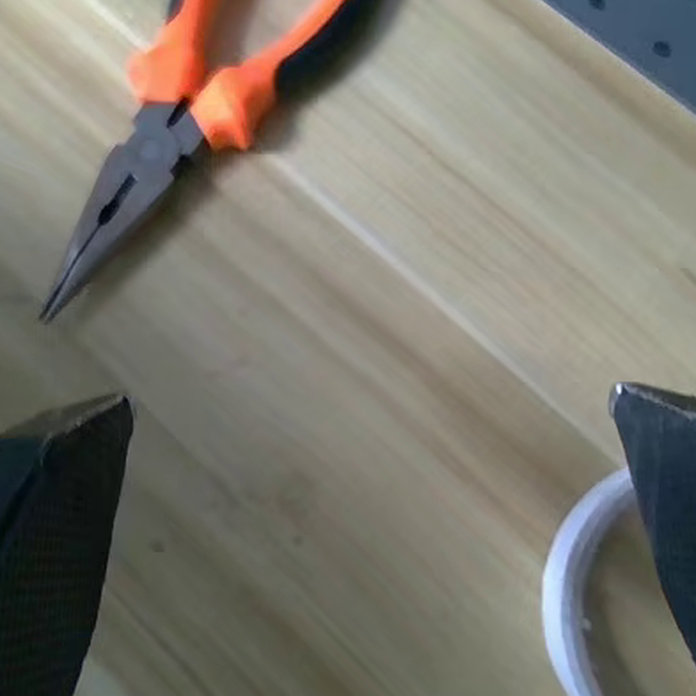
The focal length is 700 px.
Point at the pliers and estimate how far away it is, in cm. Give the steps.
Pixel: (189, 118)
Opposite edges: (130, 62), (249, 147)
Size in the image = √((249 - 130)² + (147 - 62)²) = 146 px
Physical size ≈ 4.4 cm
Depth = focal length · physical size / size in the image = 700 · 4.4 / 146 = 21.1 cm
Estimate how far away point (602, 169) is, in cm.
20.0
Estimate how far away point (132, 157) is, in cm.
20.1
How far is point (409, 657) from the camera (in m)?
0.177
